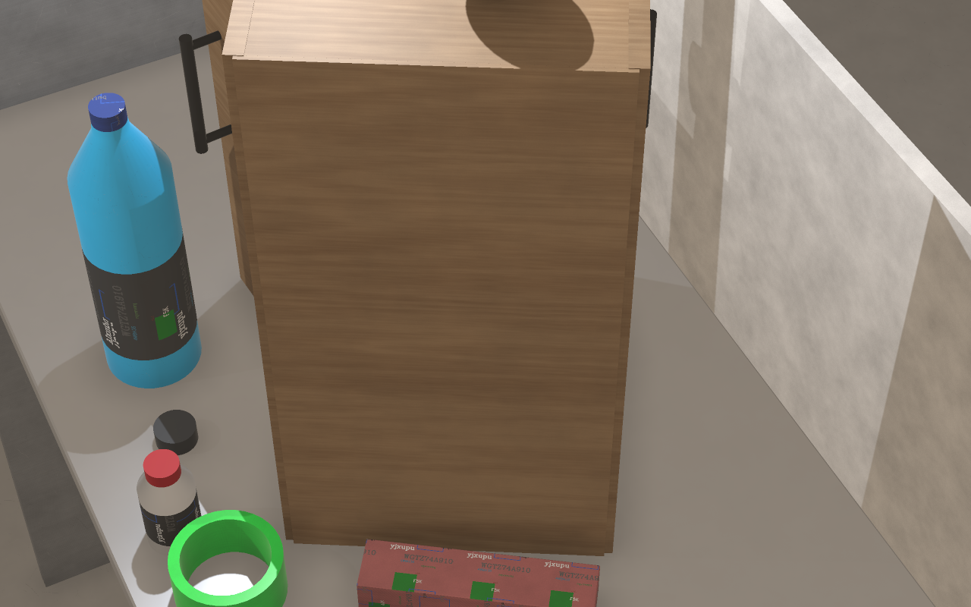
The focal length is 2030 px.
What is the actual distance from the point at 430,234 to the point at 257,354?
0.481 metres

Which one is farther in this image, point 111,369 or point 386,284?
point 111,369

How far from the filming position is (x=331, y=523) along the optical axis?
5.625 feet

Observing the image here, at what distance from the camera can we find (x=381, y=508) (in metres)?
1.695

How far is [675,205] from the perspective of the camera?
2293 mm

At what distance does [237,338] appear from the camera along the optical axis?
1.894m

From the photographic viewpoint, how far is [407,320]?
1.513m

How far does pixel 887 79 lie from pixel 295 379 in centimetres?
200.0

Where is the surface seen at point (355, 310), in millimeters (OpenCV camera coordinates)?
(-97, 5, 1508)

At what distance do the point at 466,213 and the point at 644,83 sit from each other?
17.2 cm

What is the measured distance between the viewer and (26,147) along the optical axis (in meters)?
2.064

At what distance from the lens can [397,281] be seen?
1.481m

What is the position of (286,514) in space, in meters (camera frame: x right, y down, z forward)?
(-0.168, 0.179, 1.715)

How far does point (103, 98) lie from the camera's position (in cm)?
165.6

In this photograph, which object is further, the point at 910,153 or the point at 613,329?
the point at 910,153

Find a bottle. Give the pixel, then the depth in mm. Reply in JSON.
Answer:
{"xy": [166, 498], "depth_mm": 1677}

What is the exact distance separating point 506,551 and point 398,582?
11.1cm

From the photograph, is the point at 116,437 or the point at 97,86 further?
the point at 97,86
